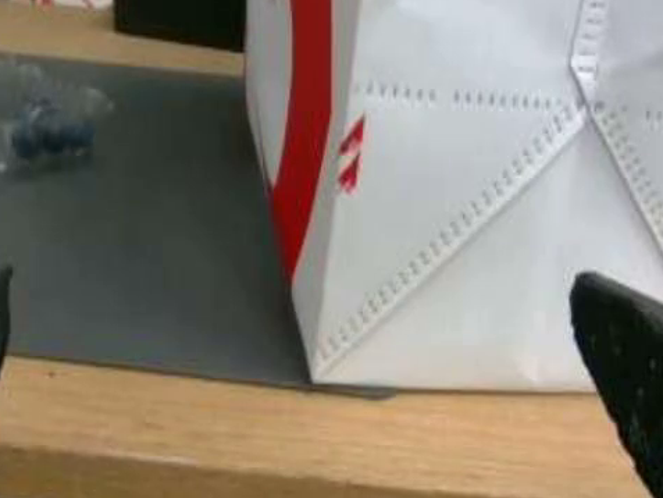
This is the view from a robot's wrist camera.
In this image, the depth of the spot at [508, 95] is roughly 26.0 centimetres.
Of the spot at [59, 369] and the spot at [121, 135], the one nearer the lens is the spot at [59, 369].
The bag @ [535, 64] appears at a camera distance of 26.0 centimetres.
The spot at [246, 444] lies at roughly 25.3 centimetres from the camera.
